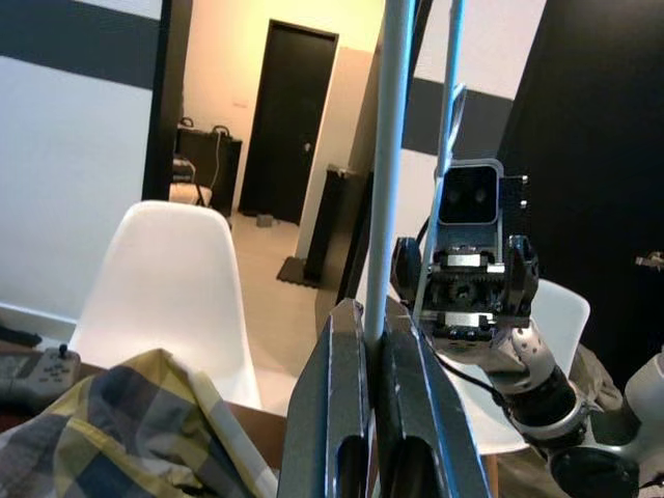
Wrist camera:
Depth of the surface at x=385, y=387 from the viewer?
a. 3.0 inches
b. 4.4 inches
a

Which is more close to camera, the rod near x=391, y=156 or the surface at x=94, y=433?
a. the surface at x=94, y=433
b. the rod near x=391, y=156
b

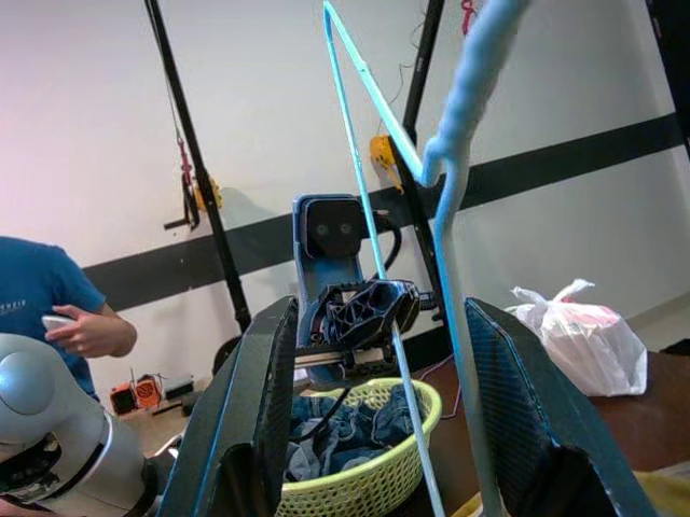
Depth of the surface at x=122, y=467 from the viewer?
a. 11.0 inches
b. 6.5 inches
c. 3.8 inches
a

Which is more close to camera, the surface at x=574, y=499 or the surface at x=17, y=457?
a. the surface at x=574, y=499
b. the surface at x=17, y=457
a

